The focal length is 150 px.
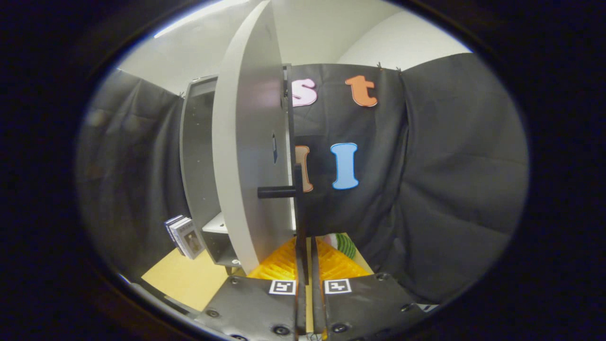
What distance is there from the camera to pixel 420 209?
26.96 inches

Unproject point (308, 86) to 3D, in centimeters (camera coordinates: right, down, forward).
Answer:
(0.8, -57.0, 72.0)

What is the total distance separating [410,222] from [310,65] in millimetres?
1235

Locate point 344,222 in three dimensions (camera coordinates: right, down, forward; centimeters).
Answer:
(23.8, 32.9, 91.7)

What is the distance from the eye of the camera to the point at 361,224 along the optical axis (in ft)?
3.02

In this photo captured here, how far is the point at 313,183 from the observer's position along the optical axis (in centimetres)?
85.5

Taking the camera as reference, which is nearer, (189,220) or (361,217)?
(189,220)

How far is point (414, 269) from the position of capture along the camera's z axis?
65.2cm

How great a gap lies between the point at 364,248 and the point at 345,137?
917 millimetres

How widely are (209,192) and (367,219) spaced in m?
0.90

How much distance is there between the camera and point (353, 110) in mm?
724

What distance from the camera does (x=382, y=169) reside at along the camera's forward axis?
0.79m

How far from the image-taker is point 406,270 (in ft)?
2.39

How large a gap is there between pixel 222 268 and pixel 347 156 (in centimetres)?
94.6

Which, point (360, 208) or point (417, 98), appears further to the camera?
point (360, 208)

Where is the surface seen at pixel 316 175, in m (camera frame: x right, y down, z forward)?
(0.049, -0.005, 0.841)

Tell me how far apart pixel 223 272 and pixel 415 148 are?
1.24 metres

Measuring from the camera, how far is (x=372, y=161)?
0.80 meters

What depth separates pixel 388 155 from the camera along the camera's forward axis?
75.9 cm

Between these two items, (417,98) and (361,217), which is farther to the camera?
(361,217)

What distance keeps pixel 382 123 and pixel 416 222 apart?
0.68 metres
